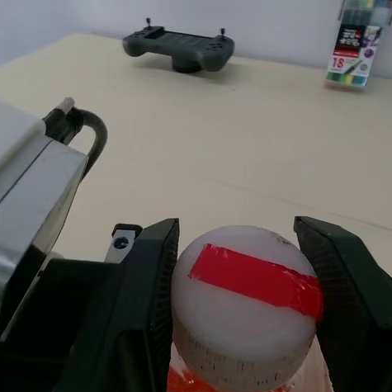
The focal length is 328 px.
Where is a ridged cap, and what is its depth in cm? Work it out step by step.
Pixel: (248, 308)
Opposite edges: (172, 310), (322, 310)
Span in pixels = 322 − 172 = 150 px
Actual span ≈ 3.3 cm
Distance = focal length × actual span / span in pixels = 328 × 3.3 / 150 = 7.2 cm
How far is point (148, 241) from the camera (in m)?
0.078
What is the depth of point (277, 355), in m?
0.067
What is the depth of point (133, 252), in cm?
7.5
